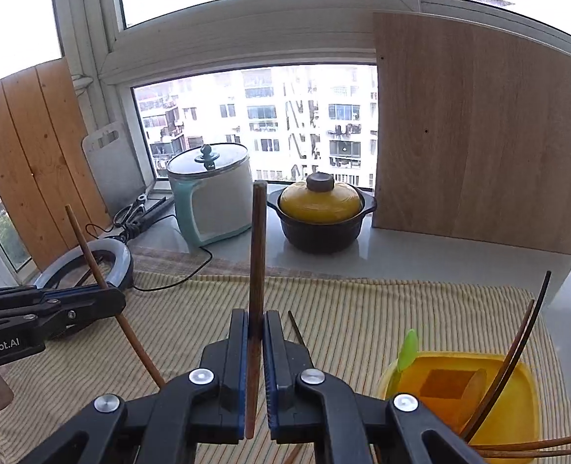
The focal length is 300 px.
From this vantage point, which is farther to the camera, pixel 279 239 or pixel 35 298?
pixel 279 239

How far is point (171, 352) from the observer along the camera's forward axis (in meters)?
0.376

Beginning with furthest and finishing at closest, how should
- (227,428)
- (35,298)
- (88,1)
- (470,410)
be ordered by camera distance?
(88,1)
(470,410)
(35,298)
(227,428)

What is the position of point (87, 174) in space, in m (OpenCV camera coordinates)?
(-0.461, -0.141, 0.594)

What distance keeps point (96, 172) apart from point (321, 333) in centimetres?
62.3

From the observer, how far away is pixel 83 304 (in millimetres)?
145

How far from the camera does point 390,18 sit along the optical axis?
387mm

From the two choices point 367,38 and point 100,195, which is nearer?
point 367,38

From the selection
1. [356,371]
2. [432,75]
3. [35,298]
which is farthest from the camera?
[432,75]

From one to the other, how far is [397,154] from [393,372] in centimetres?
41.2

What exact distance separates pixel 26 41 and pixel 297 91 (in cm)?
67.6

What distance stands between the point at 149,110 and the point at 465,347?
2.796 ft

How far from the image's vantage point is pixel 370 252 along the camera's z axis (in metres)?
0.538

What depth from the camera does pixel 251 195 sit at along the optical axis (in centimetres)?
59.4

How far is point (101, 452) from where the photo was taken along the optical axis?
0.043 meters

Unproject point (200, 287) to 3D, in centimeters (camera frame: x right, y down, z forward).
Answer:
(-13.9, 9.2, 48.0)

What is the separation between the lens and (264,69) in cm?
58.0

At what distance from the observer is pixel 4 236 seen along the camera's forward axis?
43.2cm

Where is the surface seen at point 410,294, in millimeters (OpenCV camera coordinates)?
(196, 95, 438)

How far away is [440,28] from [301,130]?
0.372 m

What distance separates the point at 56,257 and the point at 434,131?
2.629ft

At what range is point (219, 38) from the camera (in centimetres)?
49.9
